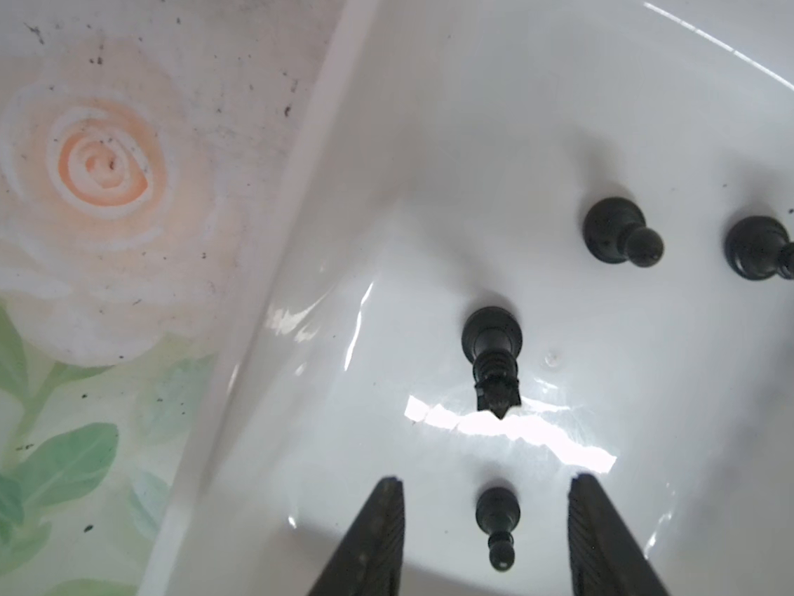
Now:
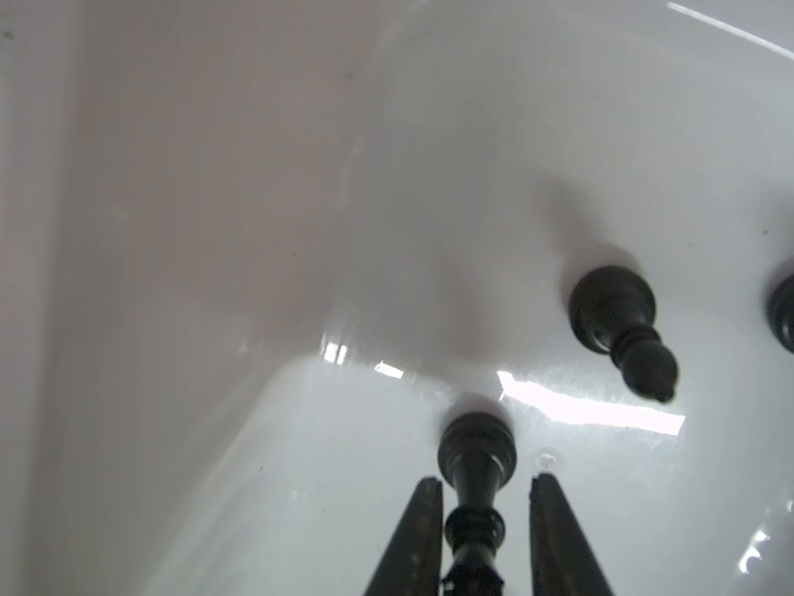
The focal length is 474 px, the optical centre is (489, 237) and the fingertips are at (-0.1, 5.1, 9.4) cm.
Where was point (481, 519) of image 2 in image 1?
[500, 357]
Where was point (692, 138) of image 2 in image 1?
[678, 111]
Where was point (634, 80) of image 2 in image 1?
[640, 64]
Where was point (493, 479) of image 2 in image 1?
[508, 342]
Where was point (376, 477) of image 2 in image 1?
[409, 356]
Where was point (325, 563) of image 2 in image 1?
[362, 433]
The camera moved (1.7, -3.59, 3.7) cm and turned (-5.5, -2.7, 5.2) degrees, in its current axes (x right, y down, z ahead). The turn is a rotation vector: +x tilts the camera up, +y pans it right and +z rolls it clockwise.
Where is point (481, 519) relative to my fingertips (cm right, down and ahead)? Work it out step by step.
Match in image 1: (500, 357)
Lens distortion: small
Corrected for the turn = (500, 357) rotated by (5.5, 2.7, -5.2) degrees = (531, 307)
Disparity in y = 307 − 519 = -212 px
Pixels from centre = 307 − 237 = 70 px
Depth = (focal length × move down − pixels from centre × move ahead) ÷ disparity = (474 × (-3.59) − 70 × 3.7) ÷ (-212) = (-1701.66 − 259) ÷ (-212) = -1960.66 ÷ (-212) = 9.2 cm
Right of the camera ≈ -0.1 cm
Down from the camera ≈ 5.2 cm
From the fingertips = (right, down, depth) − fingertips = (-0.1, 5.2, 9.2) − (-0.1, 5.1, 9.4) = (0.0, 0.1, -0.2) cm
Between the fingers? yes
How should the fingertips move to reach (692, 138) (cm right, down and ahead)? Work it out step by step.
Match in image 1: (678, 111)
Lens distortion: small
Corrected for the turn = (678, 111) rotated by (5.5, 2.7, -5.2) degrees = (696, 39)
Disparity in y = 39 − 138 = -99 px
Pixels from centre = 39 − 237 = -198 px
Depth = (focal length × move down − pixels from centre × move ahead) ÷ disparity = (474 × (-3.59) − (-198) × 3.7) ÷ (-99) = (-1701.66 − (-732.6)) ÷ (-99) = -969.06 ÷ (-99) = 9.8 cm
Right of the camera = (x − centre x) × depth ÷ focal length = (692 − 489) × 9.8 ÷ 474 = 4.2 cm
Down from the camera = (y − centre y) × depth ÷ focal length = (138 − 237) × 9.8 ÷ 474 = -2.0 cm
From the fingertips = (right, down, depth) − fingertips = (4.2, -2.0, 9.8) − (-0.1, 5.1, 9.4) = (4.3, -7.1, 0.4) cm
Between the fingers? no
